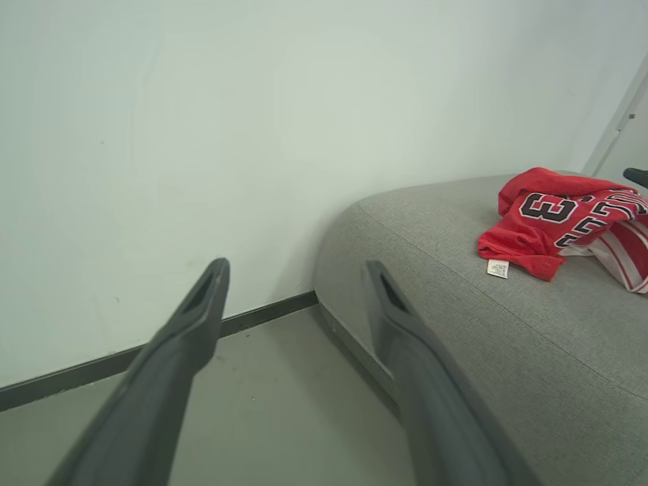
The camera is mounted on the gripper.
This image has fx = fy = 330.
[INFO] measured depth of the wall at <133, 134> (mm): 376
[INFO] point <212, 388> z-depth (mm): 578
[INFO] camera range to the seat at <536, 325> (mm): 417
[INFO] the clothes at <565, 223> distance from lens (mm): 465
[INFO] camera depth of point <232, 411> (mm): 555
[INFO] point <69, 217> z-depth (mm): 380
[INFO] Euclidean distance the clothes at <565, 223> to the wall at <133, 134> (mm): 577
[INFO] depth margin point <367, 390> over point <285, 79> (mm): 187
